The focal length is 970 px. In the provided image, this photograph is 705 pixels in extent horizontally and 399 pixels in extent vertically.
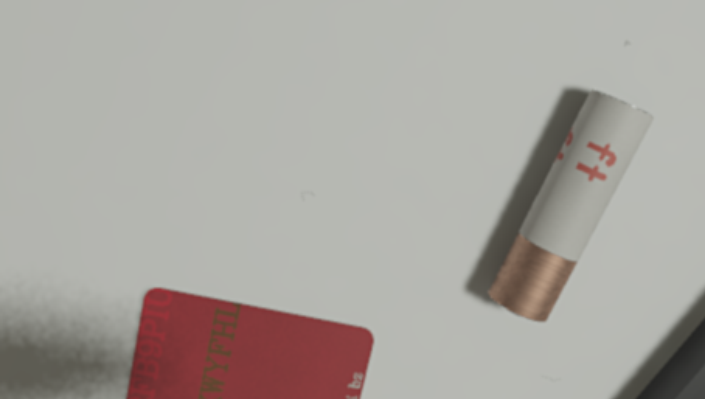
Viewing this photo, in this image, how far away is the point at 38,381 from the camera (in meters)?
0.223

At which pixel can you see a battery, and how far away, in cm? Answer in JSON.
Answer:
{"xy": [569, 205], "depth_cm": 20.6}

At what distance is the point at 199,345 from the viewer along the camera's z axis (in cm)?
22.3

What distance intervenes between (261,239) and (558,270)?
6.6 cm

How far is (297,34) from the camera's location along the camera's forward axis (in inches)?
8.26

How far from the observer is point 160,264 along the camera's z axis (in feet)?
0.718

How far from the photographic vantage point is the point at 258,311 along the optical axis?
0.222 meters

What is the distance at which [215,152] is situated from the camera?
0.703ft

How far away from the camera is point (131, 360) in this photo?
0.733 ft

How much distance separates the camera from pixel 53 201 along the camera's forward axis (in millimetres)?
215

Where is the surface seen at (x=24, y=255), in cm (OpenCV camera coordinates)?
(-7.4, 1.3, 21.7)

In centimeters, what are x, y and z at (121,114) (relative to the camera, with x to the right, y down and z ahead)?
(-5.0, -1.8, 21.1)
